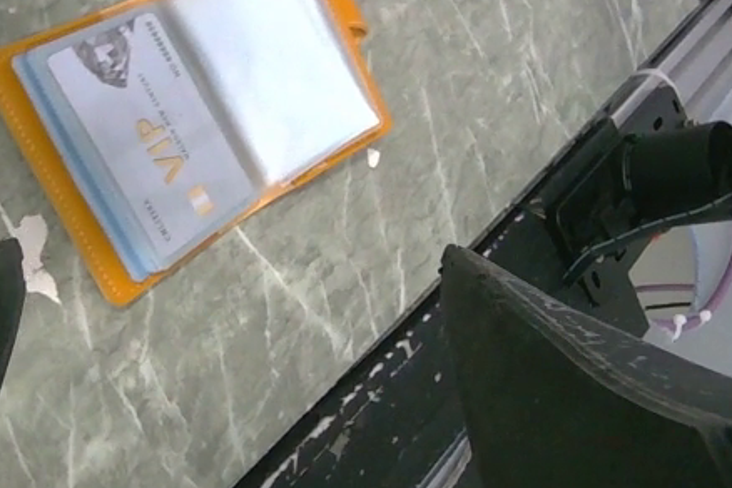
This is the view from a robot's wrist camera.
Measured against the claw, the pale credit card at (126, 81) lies left.
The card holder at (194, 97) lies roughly 15.6cm from the fingertips.
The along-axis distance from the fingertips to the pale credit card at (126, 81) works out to 12.2cm.
